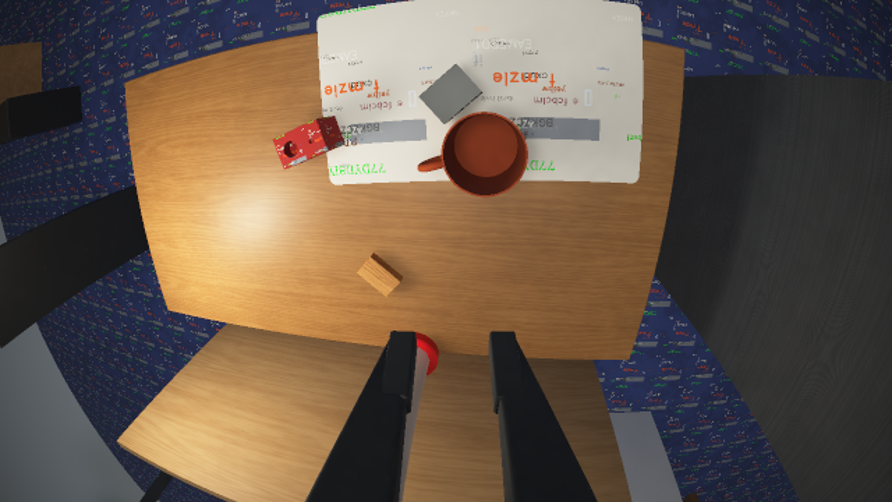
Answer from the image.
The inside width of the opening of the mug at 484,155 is 92 millimeters.
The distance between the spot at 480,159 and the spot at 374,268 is 228 millimeters.
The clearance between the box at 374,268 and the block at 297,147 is 169 millimeters.
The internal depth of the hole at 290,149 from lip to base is 18 millimeters.
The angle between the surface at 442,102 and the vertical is 90 deg.
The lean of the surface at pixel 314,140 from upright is 89 deg.
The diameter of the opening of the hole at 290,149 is 23 millimeters.
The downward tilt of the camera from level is 66 deg.
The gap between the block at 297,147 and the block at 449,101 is 131 millimeters.
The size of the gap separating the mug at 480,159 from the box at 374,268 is 167 millimeters.
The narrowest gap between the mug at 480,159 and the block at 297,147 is 119 millimeters.
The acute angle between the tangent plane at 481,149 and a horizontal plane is 0 deg.
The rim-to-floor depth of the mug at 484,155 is 88 millimeters.
